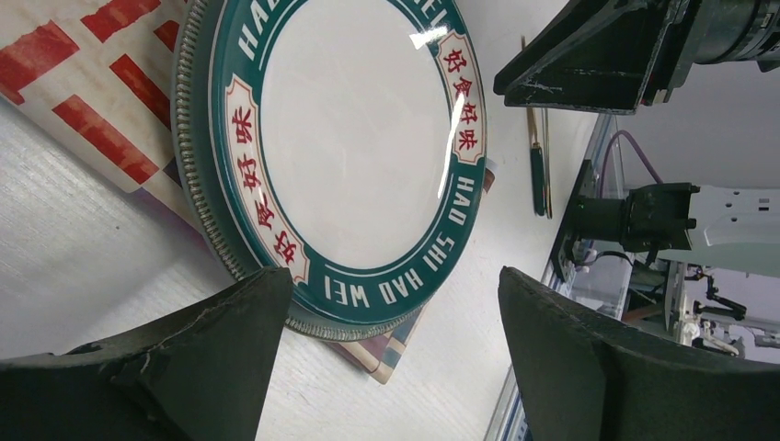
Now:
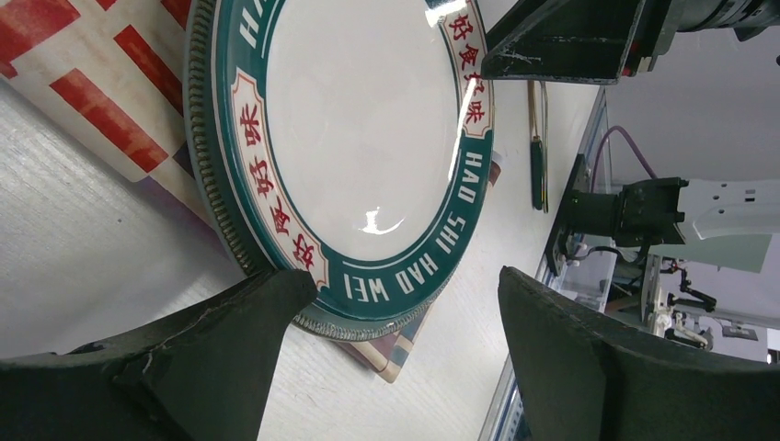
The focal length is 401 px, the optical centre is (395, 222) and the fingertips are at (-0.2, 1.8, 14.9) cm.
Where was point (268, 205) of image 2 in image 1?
[252, 198]
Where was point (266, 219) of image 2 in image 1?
[250, 212]
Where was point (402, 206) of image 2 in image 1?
[390, 223]
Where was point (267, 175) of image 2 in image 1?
[255, 173]
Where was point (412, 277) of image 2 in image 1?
[396, 289]
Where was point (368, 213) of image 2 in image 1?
[355, 226]
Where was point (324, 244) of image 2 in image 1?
[308, 245]
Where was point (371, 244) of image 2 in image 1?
[355, 255]
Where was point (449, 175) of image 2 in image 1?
[439, 197]
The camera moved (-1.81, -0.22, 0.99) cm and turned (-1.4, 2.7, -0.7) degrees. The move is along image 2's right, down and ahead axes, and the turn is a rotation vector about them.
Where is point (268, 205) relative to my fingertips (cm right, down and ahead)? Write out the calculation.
Match in image 1: (252, 198)
Lens distortion: small
Corrected for the turn = (252, 198) rotated by (1.4, -2.7, 0.7) degrees = (230, 186)
Disparity in x = 230 - 268 = -38 px
Pixels from centre = 230 - 395 = -165 px
Depth = (focal length * move right - pixels from centre * move ahead) / disparity = (401 * (-1.81) - (-165) * 0.99) / (-38) = (-725.81 - (-163.35)) / (-38) = -562.46 / (-38) = 14.8 cm
Right of the camera = (x - centre x) * depth / focal length = (268 - 395) * 14.8 / 401 = -4.7 cm
Down from the camera = (y - centre y) * depth / focal length = (205 - 222) * 14.8 / 401 = -0.6 cm
From the fingertips = (right, down, depth) - fingertips = (-4.7, -0.6, 14.8) - (-0.2, 1.8, 14.9) = (-4.5, -2.4, -0.1) cm
Is that point where the fingertips would close? no
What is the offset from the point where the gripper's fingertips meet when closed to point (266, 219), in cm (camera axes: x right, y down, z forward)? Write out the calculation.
Match in image 1: (250, 212)
Lens distortion: small
Corrected for the turn = (250, 212) rotated by (1.4, -2.7, 0.7) degrees = (228, 200)
Disparity in x = 228 - 266 = -38 px
Pixels from centre = 228 - 395 = -167 px
Depth = (focal length * move right - pixels from centre * move ahead) / disparity = (401 * (-1.81) - (-167) * 0.99) / (-38) = (-725.81 - (-165.33)) / (-38) = -560.48 / (-38) = 14.7 cm
Right of the camera = (x - centre x) * depth / focal length = (266 - 395) * 14.7 / 401 = -4.7 cm
Down from the camera = (y - centre y) * depth / focal length = (219 - 222) * 14.7 / 401 = -0.1 cm
From the fingertips = (right, down, depth) - fingertips = (-4.7, -0.1, 14.7) - (-0.2, 1.8, 14.9) = (-4.5, -1.9, -0.2) cm
Is that point where the fingertips would close? maybe
